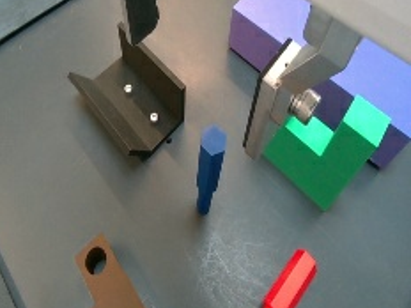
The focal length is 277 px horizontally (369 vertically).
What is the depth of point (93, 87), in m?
0.354
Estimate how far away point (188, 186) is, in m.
0.316
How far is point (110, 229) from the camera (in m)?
0.294
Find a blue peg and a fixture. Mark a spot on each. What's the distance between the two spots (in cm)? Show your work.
Blue peg: pixel (211, 169), depth ≈ 23.0 cm
Fixture: pixel (133, 97), depth ≈ 36.3 cm
Offset across the image ≈ 10.4 cm
Depth offset = 36.3 - 23.0 = 13.3 cm
Distance = √(offset across the image² + depth offset²) = √(10.4² + 13.3²) = 16.9 cm
